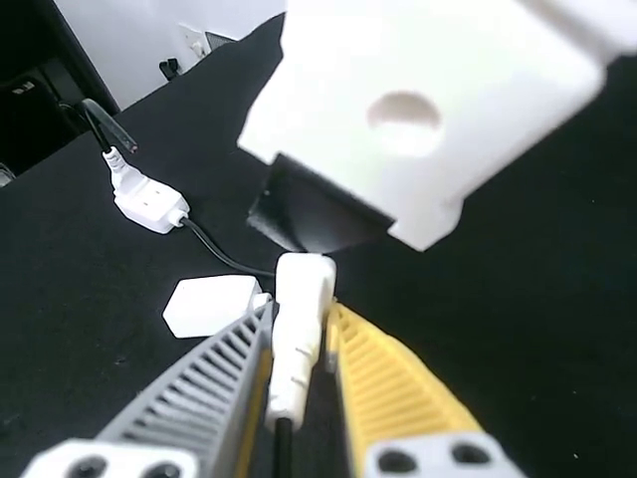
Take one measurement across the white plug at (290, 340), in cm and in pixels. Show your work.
Physical size ~ 1.2 cm
Edges: (272, 339), (321, 343)
Size in the image = sqrt((321 - 272)**2 + (343 - 339)**2) = 49 px
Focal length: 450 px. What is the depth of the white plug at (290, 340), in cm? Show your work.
Depth = focal length * physical size / size in the image = 450 * 1.2 / 49 = 11.0 cm
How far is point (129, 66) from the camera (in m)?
1.53
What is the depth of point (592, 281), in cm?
25.5
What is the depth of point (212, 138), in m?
0.47
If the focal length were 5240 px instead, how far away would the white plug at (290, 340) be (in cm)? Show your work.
Depth = focal length * physical size / size in the image = 5240 * 1.2 / 49 = 128.3 cm
